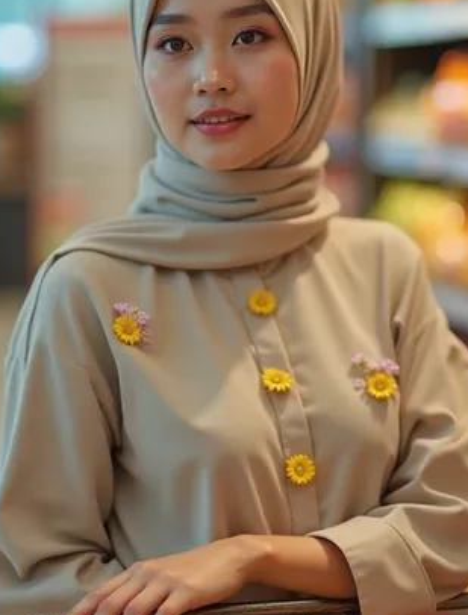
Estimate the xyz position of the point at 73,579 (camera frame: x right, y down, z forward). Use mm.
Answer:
(-190, 321, 1853)

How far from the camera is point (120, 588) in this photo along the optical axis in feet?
5.65

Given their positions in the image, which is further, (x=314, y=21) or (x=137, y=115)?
(x=137, y=115)

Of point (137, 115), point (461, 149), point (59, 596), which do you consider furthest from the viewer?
point (137, 115)

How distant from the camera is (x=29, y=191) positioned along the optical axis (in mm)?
12994

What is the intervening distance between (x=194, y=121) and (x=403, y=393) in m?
0.44

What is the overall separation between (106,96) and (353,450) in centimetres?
1056

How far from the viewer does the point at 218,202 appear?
2.03m

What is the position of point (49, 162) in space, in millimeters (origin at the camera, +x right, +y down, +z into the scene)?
(-1463, -1145, 12367)

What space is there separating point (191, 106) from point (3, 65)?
1164 centimetres

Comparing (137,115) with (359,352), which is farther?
(137,115)

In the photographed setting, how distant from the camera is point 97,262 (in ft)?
6.48

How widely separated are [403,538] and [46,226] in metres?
10.3

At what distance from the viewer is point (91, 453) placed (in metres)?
1.90

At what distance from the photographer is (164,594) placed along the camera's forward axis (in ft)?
5.64

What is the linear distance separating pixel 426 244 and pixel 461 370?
8.67 ft

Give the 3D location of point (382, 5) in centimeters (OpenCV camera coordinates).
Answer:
(48, -97, 503)

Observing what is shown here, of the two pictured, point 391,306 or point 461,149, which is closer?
point 391,306

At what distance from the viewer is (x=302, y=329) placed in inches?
79.1

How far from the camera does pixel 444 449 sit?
1973mm

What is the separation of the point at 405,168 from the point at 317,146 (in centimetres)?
289

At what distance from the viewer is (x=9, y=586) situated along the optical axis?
190cm

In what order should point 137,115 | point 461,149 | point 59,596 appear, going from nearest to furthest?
point 59,596, point 461,149, point 137,115
